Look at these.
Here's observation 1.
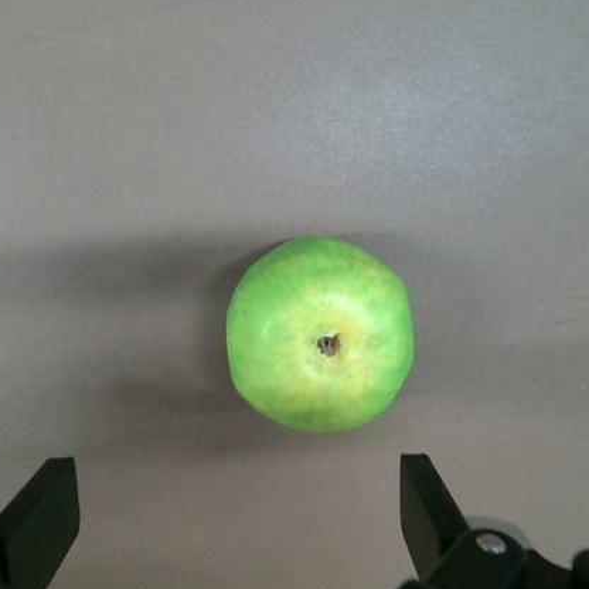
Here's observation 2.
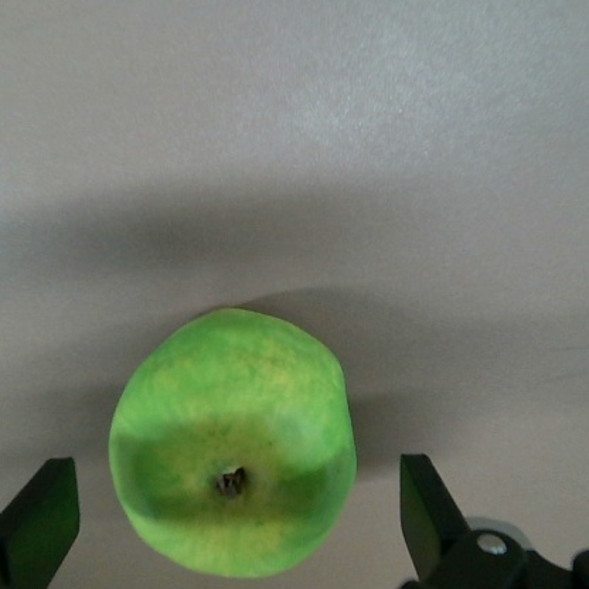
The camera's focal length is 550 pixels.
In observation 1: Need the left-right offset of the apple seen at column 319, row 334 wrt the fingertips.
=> right: 27 mm
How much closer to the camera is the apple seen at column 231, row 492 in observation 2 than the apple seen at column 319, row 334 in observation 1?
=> 50 mm
